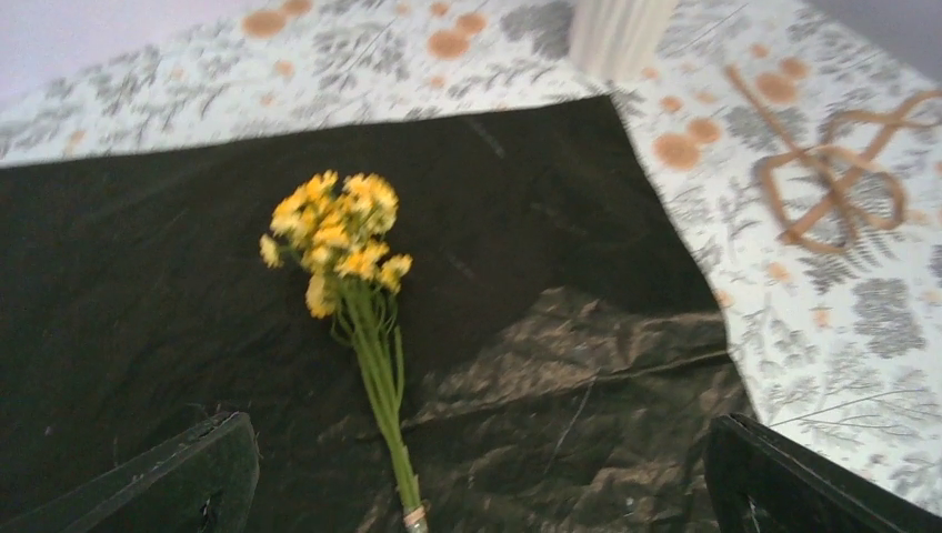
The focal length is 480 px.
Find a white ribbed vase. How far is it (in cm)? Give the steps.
Location: (617, 32)
Edge pixels: (570, 40), (659, 40)
Size in the image = 659 - 570 = 89 px
Real size ~ 7.9 cm
Distance = focal length * real size / size in the image = 480 * 7.9 / 89 = 42.6 cm
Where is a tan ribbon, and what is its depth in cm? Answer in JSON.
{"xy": [815, 156], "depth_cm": 43.1}
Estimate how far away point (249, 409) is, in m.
0.301
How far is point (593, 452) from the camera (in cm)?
30.4
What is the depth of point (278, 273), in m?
0.345
